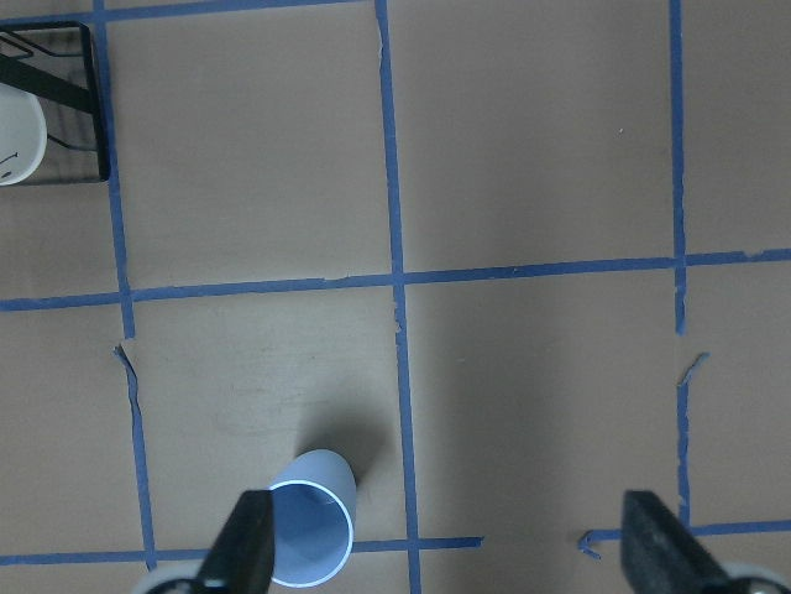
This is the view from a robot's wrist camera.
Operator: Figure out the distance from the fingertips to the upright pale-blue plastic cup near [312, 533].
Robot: 35.9 cm
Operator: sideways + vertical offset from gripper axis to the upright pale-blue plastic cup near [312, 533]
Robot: left: 8.5 cm, down: 17.2 cm
